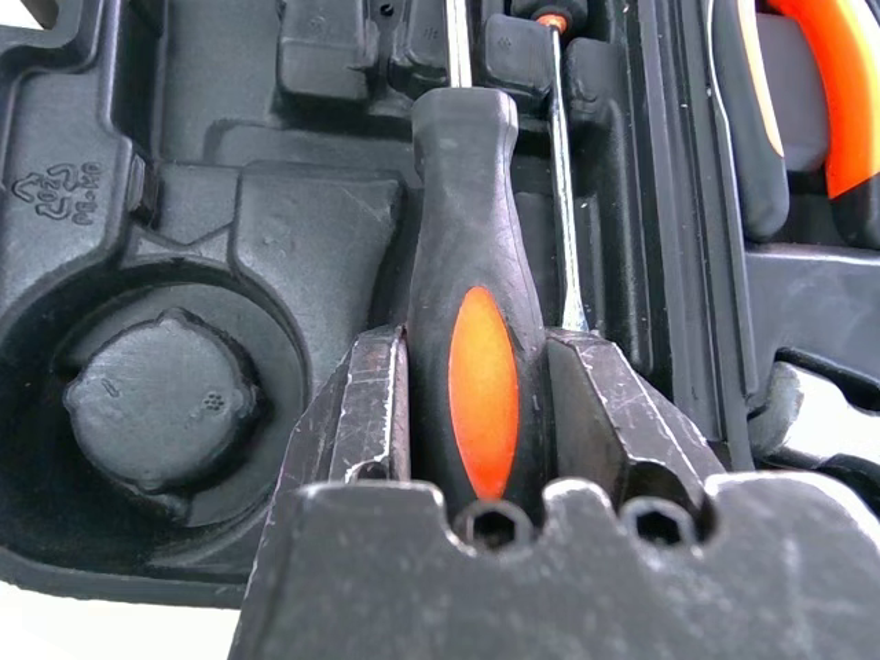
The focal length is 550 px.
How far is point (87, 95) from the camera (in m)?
0.11
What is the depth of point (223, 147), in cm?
12.9
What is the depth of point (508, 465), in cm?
7.5
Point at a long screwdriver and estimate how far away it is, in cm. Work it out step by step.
Location: (468, 275)
Opposite edges: (416, 258), (524, 256)
Span in the image = sqrt((524 - 416)**2 + (258 - 256)**2) = 108 px
Physical span ~ 1.8 cm
Depth = focal length * physical span / span in the image = 550 * 1.8 / 108 = 9.2 cm
